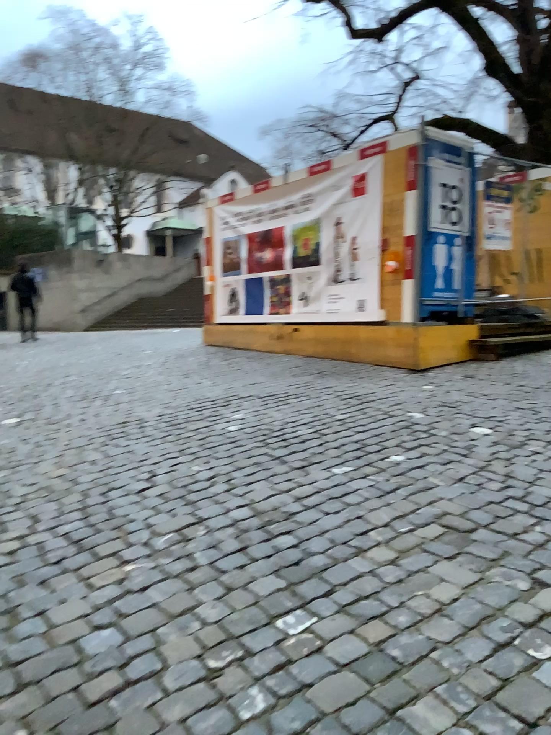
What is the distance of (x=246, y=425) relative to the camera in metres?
4.84

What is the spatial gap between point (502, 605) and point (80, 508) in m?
2.17

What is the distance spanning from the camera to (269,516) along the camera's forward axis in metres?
3.09

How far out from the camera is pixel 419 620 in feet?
7.14

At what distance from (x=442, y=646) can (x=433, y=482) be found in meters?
1.52

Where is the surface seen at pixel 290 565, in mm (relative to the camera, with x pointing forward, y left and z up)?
(2594, -66, -878)

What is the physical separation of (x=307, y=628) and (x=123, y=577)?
2.80 feet

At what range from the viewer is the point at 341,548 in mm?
2736

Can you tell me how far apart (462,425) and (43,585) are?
3197 mm

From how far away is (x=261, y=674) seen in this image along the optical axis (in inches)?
75.7

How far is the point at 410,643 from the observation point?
205 cm

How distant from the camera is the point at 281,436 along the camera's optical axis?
4.50m

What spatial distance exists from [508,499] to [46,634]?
2.30 m

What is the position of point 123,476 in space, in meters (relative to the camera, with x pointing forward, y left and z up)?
(3.76, 0.93, -0.72)

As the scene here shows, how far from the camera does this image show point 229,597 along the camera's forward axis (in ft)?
7.77

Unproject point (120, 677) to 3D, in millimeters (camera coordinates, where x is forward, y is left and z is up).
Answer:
(1929, 487, -1008)

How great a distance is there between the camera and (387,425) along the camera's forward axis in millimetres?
4715
